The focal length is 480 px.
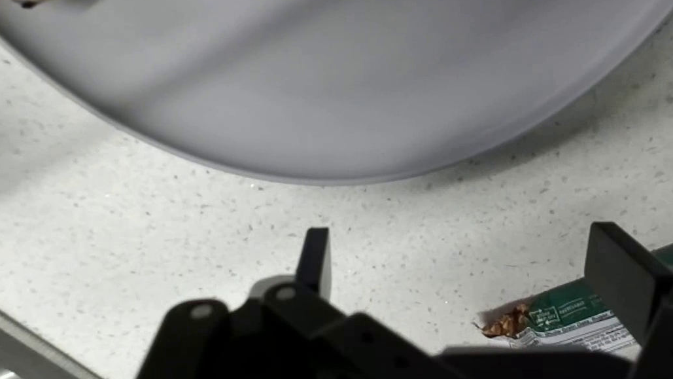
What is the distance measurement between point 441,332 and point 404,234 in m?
0.080

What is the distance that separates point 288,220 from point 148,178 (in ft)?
0.217

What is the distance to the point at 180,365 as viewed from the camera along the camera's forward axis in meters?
0.091

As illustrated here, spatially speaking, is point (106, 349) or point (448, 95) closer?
point (448, 95)

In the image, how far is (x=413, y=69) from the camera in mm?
183

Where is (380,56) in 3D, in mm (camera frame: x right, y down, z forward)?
(17, -51, 181)

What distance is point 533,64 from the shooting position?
0.575 feet

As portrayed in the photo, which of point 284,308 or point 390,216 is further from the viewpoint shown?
point 390,216

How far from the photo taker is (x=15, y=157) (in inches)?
8.68

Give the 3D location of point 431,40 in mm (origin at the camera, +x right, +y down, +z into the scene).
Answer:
(36, -56, 177)

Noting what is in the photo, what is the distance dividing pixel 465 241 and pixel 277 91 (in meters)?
0.119

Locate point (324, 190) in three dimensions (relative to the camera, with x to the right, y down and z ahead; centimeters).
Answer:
(-0.5, 0.1, 22.3)

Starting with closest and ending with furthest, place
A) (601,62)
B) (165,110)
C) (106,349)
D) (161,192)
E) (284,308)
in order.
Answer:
(284,308), (601,62), (165,110), (161,192), (106,349)

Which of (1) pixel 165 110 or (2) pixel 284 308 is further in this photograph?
(1) pixel 165 110

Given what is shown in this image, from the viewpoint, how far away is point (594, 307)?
0.231m

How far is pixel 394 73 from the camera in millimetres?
185

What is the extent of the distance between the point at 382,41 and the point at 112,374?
27.1 cm

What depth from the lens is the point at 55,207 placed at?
0.773 ft

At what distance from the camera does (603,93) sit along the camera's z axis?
0.188 m

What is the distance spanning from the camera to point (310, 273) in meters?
0.128

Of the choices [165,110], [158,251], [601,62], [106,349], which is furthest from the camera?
[106,349]

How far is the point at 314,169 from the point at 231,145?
0.035 meters

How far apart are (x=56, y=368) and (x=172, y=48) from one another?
0.771 feet
